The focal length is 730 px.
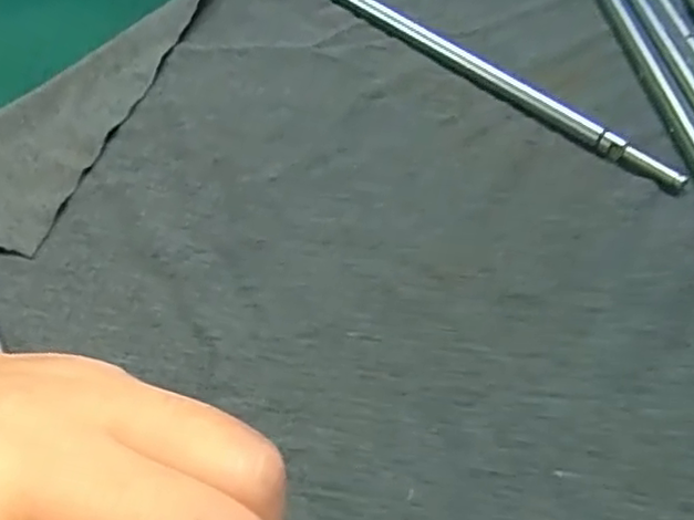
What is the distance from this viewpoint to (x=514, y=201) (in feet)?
0.71

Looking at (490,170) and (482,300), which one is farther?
(490,170)

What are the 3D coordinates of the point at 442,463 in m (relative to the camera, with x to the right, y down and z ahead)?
(0.021, 0.045, 0.165)

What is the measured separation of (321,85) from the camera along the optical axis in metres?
0.25

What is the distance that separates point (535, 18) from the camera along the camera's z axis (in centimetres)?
28.7

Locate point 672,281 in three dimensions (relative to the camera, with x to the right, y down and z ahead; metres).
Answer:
(0.085, 0.005, 0.197)

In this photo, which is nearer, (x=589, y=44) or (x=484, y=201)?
(x=484, y=201)

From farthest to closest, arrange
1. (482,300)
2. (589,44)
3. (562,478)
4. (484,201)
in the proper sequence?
(589,44) → (484,201) → (482,300) → (562,478)

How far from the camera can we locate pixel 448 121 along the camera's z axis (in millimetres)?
243

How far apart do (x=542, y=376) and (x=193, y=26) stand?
18.2 cm

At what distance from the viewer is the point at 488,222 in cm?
21.1

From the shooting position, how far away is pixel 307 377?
0.584 feet

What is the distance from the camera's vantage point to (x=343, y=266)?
200 millimetres

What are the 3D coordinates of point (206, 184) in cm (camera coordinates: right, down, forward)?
(-4.3, -2.3, 21.8)

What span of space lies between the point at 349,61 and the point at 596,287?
124mm

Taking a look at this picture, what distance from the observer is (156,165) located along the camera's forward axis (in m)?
0.22

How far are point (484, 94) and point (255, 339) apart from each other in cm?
12.5

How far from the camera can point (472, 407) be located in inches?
6.84

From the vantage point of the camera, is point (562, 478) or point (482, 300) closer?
point (562, 478)

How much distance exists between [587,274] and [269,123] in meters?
0.11

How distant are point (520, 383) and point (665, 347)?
0.124ft

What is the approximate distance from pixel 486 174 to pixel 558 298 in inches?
1.89

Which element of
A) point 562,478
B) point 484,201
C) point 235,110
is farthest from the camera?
point 235,110
